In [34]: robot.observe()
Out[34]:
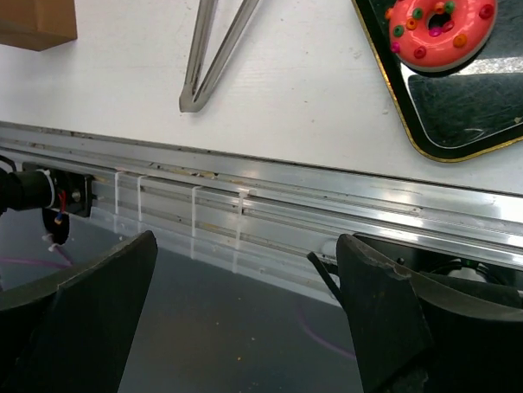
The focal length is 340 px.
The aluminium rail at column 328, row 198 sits 0.331 meters from the camera.
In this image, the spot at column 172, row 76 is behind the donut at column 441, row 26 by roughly 0.170 meters.
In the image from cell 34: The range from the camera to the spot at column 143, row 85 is 0.437 meters.
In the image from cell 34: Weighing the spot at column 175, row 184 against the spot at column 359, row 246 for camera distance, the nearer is the spot at column 359, row 246.
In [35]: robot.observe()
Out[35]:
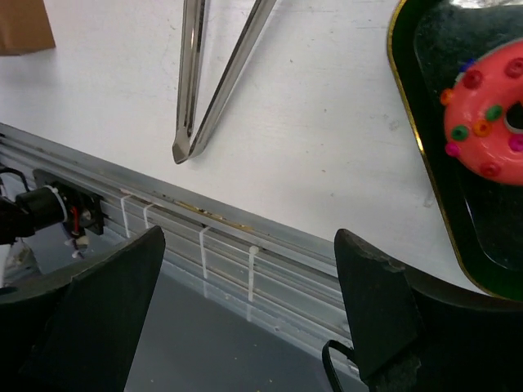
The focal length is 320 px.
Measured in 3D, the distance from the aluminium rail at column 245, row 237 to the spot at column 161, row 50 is 0.195 meters.
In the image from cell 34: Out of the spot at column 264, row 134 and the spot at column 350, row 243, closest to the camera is the spot at column 350, row 243.
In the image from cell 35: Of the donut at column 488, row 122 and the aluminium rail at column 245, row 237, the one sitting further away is the aluminium rail.
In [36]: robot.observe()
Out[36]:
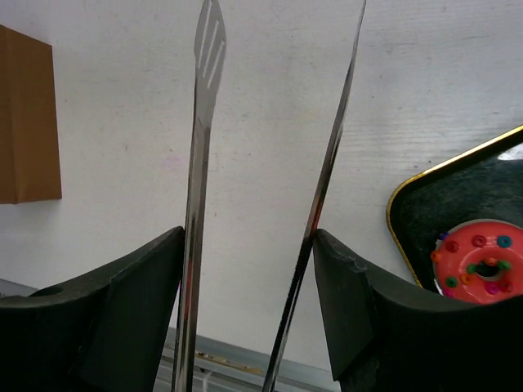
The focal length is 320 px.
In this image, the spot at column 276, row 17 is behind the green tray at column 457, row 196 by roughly 0.057 meters.
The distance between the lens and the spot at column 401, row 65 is 0.259 meters.
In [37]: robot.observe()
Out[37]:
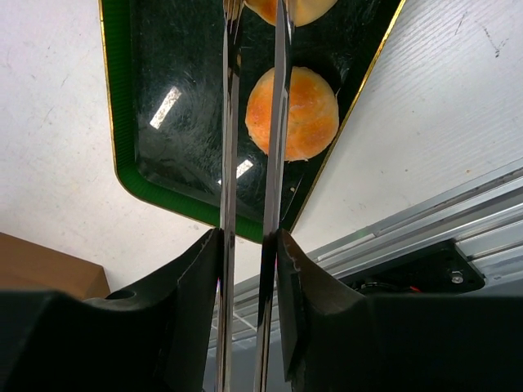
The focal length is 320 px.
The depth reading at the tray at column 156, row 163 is 0.320 meters.
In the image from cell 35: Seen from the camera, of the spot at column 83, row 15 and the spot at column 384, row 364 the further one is the spot at column 83, row 15.
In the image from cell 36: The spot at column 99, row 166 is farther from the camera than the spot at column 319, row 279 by 0.261 meters.
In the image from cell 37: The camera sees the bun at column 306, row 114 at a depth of 0.205 meters.
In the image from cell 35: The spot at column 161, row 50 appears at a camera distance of 0.296 meters.
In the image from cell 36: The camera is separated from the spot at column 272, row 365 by 0.314 meters.
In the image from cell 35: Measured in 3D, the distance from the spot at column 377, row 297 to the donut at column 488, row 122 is 0.108 meters.
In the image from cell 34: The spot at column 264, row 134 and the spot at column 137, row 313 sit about 0.256 meters from each other.
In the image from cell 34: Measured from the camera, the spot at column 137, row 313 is 0.129 meters away.
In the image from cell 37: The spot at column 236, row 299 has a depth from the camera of 0.463 meters.
